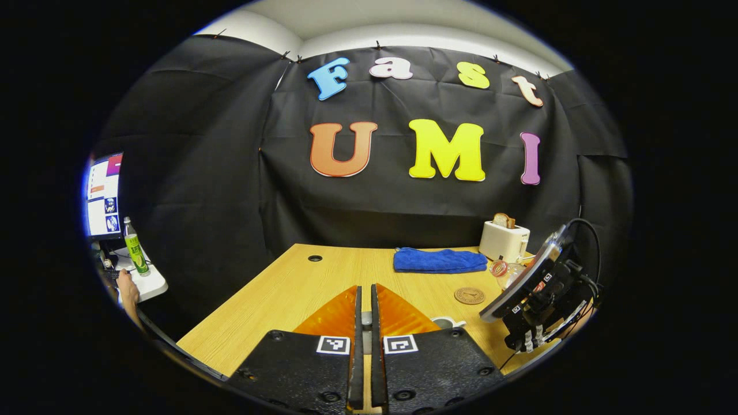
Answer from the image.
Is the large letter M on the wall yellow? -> Yes, it is yellow.
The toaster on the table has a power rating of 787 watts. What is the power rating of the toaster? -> The toaster's power rating is 787 watts.
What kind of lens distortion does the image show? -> Strong fisheye distortion
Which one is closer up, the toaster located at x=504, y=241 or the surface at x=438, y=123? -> the toaster located at x=504, y=241
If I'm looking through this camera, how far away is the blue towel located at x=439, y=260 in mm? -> 575 millimeters
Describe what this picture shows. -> A fisheye view over a gripper's jaws shows a wooden table with a blue cloth and a toaster, in front of a black backdrop decorated with colourful letters.
